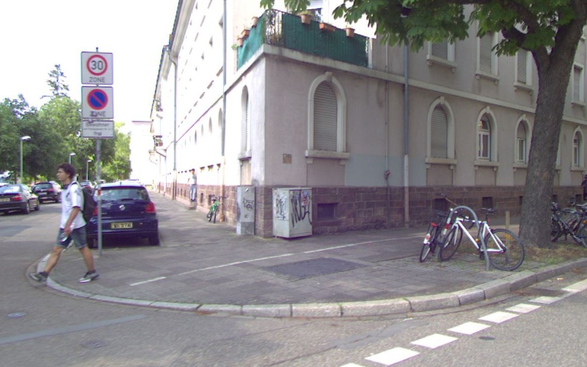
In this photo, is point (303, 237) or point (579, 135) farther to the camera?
point (579, 135)

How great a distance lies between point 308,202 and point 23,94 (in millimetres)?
44954

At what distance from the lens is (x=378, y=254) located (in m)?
9.55

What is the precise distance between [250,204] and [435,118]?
731cm

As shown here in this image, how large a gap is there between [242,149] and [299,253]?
4963mm

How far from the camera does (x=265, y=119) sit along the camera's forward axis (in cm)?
1127

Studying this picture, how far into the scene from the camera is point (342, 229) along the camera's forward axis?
12894mm

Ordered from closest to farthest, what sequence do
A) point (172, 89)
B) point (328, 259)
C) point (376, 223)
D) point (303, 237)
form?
point (328, 259) < point (303, 237) < point (376, 223) < point (172, 89)

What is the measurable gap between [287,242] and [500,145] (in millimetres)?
11507

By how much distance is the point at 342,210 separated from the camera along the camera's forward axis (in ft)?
42.3

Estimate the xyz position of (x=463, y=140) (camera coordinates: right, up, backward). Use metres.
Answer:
(5.54, 1.33, -17.15)

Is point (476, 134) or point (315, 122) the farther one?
point (476, 134)

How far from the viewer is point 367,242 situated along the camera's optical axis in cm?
1069

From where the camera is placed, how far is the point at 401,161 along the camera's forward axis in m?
14.7

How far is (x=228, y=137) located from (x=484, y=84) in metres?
9.09

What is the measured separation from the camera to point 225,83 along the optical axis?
52.0 feet

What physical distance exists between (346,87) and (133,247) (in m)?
6.48

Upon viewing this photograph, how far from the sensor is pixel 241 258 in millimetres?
8826

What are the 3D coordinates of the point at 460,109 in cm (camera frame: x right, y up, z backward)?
(541, 231, -1699)

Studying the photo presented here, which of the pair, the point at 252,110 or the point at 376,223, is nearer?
the point at 252,110

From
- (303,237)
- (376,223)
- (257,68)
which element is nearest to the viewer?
(303,237)

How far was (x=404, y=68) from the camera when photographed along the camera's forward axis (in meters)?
14.8

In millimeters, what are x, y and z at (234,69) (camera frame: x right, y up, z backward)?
(-1745, 3212, -14883)
